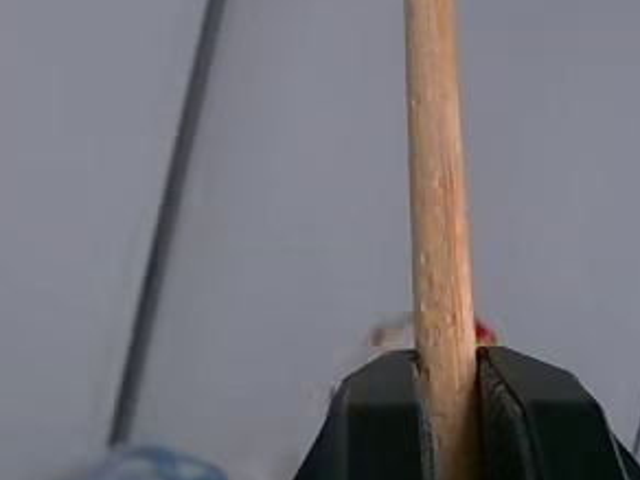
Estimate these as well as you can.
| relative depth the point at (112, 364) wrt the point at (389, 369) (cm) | 84.3 |
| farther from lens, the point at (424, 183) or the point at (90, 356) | point at (90, 356) |
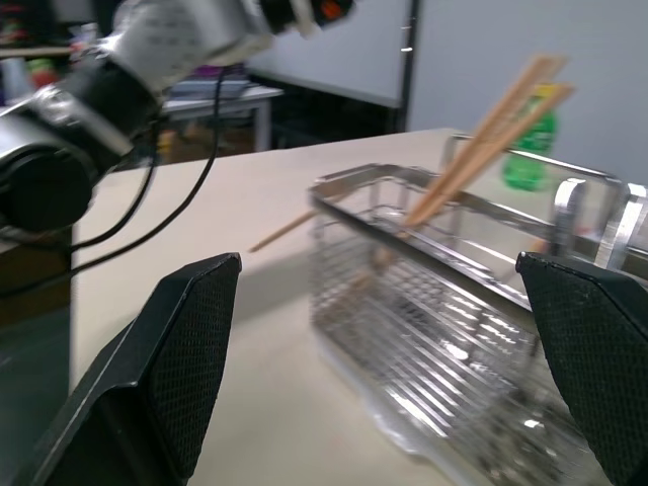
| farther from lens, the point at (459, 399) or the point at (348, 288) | point at (348, 288) |
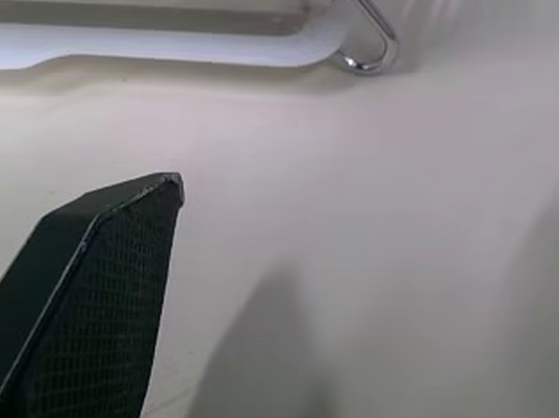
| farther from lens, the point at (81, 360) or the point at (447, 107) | point at (447, 107) |
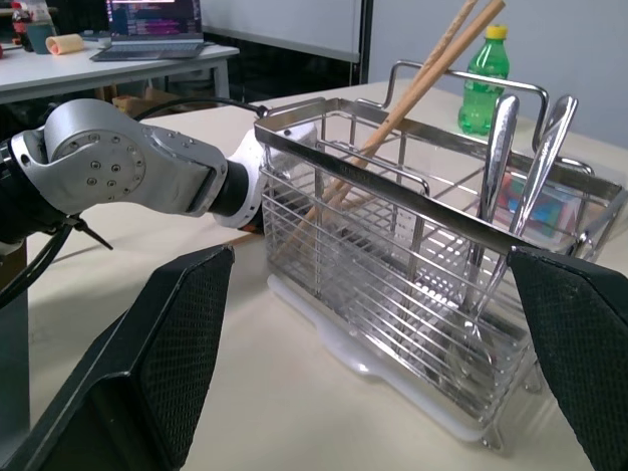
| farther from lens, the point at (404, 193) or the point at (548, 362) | point at (404, 193) |
